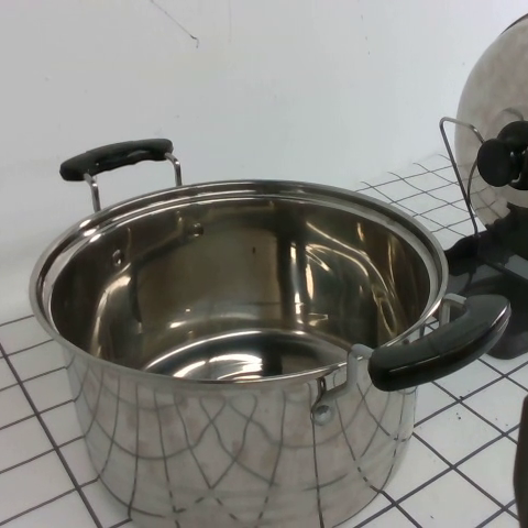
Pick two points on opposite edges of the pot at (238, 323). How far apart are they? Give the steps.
Actual span ≈ 20.9 cm
Edges: (31, 298), (413, 405)
Span in pixels = √((413 − 31)² + (405 − 298)²) = 397 px
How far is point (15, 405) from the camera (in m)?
0.458
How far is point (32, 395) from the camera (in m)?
0.467
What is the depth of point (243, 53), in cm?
62.1
